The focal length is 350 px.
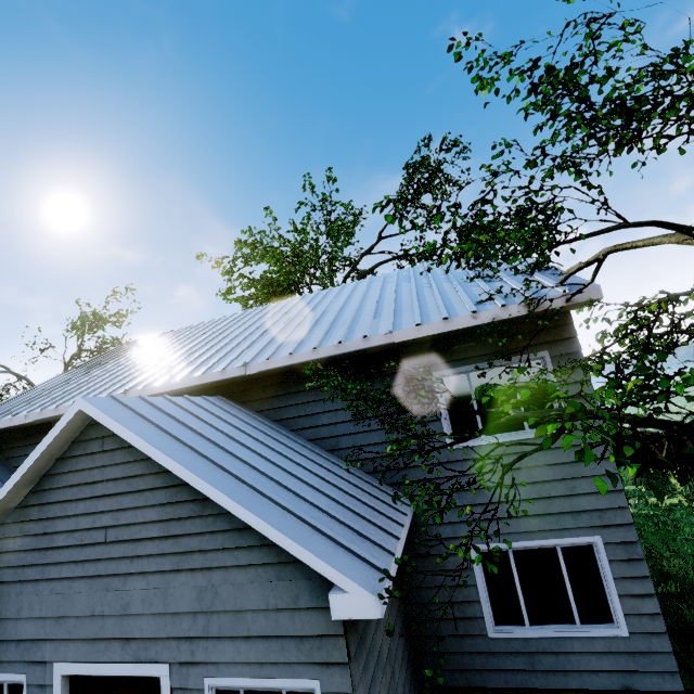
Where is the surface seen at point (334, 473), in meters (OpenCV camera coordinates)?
(-0.21, 2.09, 5.75)

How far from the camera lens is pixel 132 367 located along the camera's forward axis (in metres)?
9.70

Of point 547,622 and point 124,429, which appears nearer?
point 124,429

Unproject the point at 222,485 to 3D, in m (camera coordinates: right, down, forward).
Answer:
(-1.39, 1.55, 3.89)

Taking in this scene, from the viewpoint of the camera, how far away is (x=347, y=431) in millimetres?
6770

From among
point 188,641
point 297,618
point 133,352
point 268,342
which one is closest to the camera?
point 297,618

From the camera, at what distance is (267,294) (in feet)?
96.7

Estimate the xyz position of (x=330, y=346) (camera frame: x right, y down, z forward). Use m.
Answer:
(-0.31, -0.01, 6.47)

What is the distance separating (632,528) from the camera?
5.36 m

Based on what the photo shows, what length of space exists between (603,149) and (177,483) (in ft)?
18.5

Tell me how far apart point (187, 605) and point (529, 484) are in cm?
527

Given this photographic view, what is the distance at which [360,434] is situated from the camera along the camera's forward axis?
6703 mm

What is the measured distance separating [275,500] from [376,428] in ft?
9.76

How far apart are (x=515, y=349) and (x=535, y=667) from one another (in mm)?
5033

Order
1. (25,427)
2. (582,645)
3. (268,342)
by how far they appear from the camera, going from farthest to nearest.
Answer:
(25,427) > (268,342) > (582,645)

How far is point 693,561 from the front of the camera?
330 inches

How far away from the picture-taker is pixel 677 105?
584cm

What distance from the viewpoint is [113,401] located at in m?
4.76

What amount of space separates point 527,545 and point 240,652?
4570 millimetres

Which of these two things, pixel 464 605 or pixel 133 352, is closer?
pixel 464 605

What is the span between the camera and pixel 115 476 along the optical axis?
4.48 meters

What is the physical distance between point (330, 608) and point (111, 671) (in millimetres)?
2893
